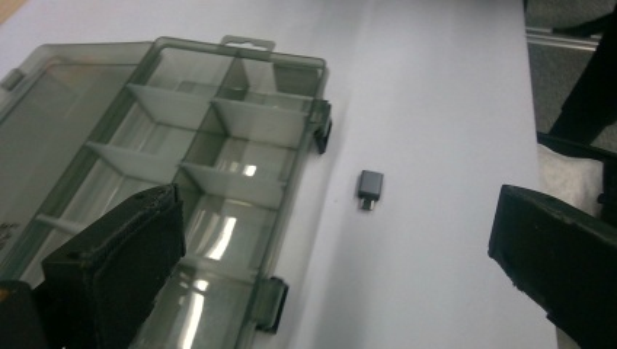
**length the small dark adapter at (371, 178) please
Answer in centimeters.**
2.5 centimeters

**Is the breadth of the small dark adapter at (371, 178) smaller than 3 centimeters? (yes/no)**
yes

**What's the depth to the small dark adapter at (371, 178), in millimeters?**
209 millimeters

